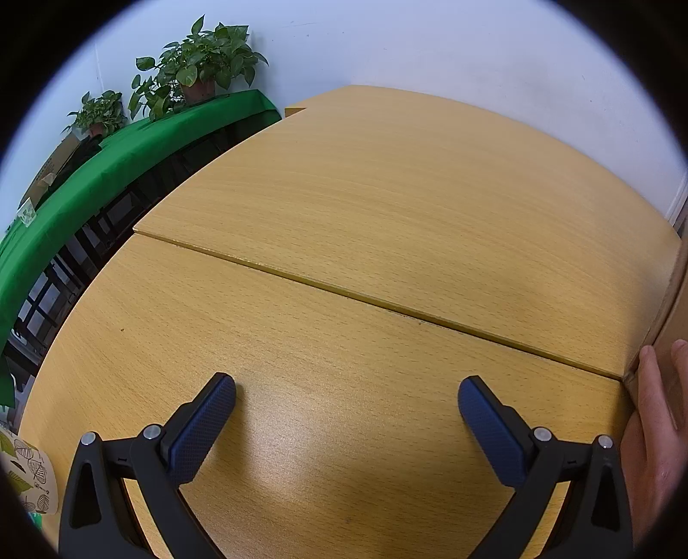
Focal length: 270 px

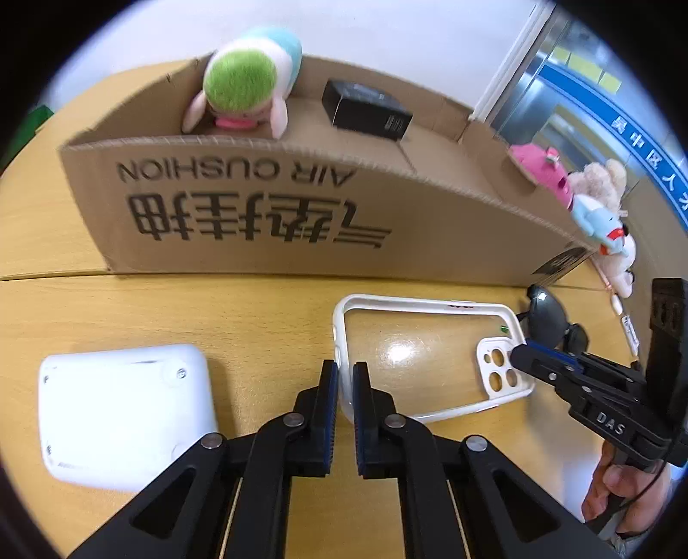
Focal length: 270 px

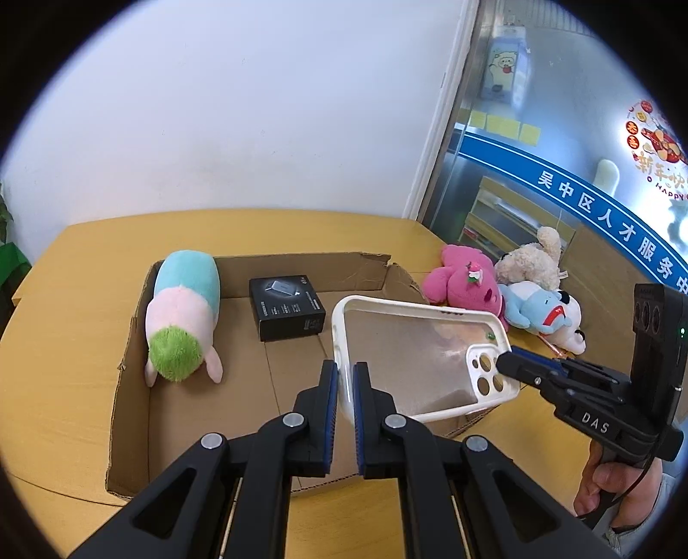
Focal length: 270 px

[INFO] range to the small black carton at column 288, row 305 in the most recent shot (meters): 0.381
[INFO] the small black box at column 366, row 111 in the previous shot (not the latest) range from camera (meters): 0.265
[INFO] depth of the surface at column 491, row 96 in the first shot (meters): 0.512
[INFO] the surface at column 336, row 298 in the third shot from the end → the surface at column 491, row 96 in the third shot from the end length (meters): 0.817
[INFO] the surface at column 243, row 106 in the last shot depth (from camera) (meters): 0.563
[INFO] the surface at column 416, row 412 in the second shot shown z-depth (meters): 0.140
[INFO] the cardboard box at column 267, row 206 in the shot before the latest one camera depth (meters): 0.104
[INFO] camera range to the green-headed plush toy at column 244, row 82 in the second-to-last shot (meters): 0.148
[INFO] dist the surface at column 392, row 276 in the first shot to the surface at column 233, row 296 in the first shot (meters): 0.089
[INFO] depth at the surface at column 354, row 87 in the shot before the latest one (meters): 0.285
